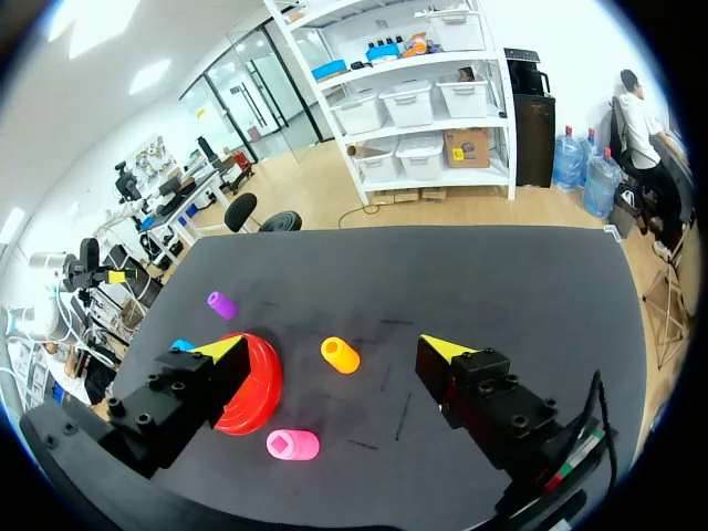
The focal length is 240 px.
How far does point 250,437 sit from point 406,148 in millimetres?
1528

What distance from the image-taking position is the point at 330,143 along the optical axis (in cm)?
313.8

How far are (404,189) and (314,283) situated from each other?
53.79 inches

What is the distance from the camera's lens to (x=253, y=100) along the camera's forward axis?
3001mm

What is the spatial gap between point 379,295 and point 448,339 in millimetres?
117

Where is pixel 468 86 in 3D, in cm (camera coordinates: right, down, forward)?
(65.2, -87.6, 81.7)

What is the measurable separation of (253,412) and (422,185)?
1461 mm

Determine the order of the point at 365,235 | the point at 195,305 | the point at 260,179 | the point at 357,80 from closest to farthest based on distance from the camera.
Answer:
the point at 365,235 → the point at 195,305 → the point at 357,80 → the point at 260,179

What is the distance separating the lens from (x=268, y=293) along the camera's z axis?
1.389ft

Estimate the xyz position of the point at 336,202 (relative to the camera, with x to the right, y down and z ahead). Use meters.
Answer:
(-0.032, -0.458, 1.903)

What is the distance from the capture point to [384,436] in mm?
196

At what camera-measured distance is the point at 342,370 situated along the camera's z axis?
10.12 inches

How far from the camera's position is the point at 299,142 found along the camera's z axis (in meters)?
3.419

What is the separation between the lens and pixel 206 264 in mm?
605

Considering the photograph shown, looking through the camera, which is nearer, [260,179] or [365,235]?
[365,235]

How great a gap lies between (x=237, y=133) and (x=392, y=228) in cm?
426.0

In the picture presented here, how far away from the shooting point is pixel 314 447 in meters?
0.201

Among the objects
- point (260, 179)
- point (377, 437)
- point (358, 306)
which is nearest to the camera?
point (377, 437)

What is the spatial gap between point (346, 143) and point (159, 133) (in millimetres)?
4037

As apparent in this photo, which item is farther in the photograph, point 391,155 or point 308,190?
point 308,190

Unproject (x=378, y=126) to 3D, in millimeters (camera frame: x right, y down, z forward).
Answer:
(223, -771, 1203)

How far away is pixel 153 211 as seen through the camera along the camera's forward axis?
162.0cm

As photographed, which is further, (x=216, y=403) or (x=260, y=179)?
(x=260, y=179)
